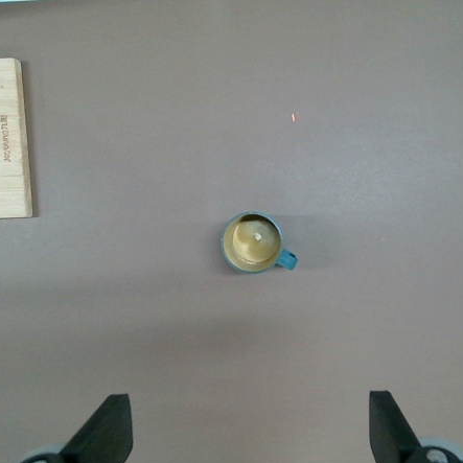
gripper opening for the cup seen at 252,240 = 9.0 centimetres
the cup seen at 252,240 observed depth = 61.5 centimetres
